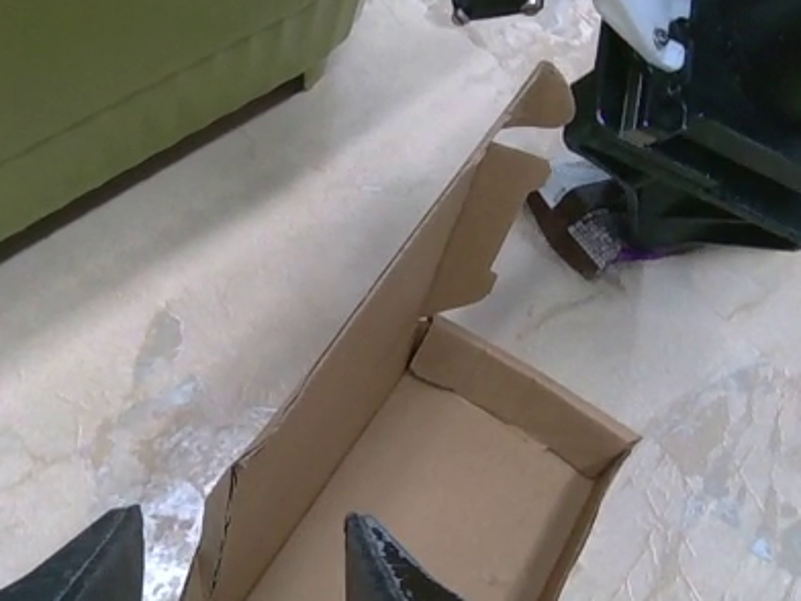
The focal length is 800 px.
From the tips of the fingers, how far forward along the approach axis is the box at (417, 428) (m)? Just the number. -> 0.100
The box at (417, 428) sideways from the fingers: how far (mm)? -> right: 55
